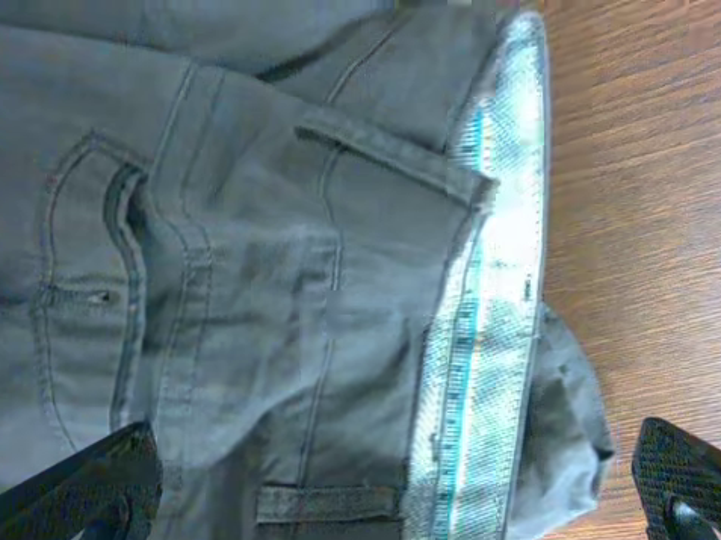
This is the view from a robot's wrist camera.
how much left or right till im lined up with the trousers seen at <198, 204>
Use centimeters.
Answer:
left: 7.9 centimeters
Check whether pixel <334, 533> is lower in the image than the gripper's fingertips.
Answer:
yes
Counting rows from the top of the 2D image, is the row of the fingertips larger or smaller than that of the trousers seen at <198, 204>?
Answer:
larger
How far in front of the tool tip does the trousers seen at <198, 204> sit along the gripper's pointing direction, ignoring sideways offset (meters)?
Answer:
around 0.114 meters
